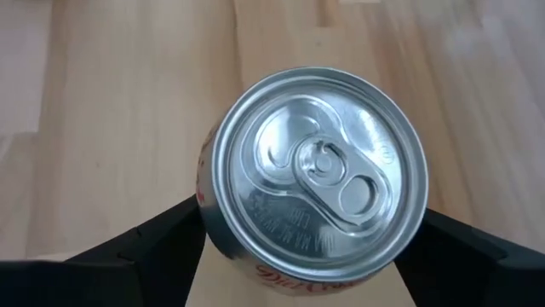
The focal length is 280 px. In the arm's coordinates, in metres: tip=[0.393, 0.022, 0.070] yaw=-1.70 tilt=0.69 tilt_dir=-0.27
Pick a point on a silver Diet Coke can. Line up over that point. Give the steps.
Silver Diet Coke can: pixel (314, 174)
Going straight down, the gripper lands at: (297, 202)
Gap right in the image ≈ -0.004 m
Gap up in the image ≈ 0.001 m
Image right, in the arm's axes = (cos(yaw), sin(yaw)) = (cos(-1.70), sin(-1.70)) = (-0.129, -0.992)
Image up, in the arm's axes = (-sin(yaw), cos(yaw)) = (0.992, -0.129)
Move = gap right * image right + gap up * image up = -0.004 * (-0.129, -0.992) + 0.001 * (0.992, -0.129) = (0.002, 0.004) m
Target = tip + move = (0.393, 0.022) + (0.002, 0.004) = (0.395, 0.026) m
Length of the move = sqrt(0.002^2 + 0.004^2) = 0.004 m
Lined up already (within 0.02 m)? 0.004 < 0.02, so yes
